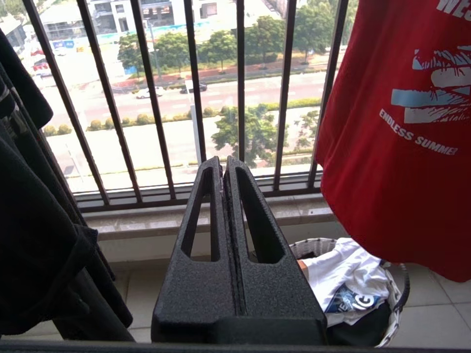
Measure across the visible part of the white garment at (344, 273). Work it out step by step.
True size ≈ 19.8 cm
Edge pixels: (334, 248), (363, 315)
Apparent size = √((363 − 334)² + (315 − 248)²) = 73 px
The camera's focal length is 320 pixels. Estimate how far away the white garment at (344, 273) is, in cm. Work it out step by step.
Depth = focal length × true size ÷ apparent size = 320 × 19.8 ÷ 73 = 86.8 cm
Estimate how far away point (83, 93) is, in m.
0.997
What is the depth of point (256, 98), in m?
1.000
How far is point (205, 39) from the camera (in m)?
0.885
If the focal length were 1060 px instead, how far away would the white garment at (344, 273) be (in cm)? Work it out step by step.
Depth = focal length × true size ÷ apparent size = 1060 × 19.8 ÷ 73 = 287.5 cm
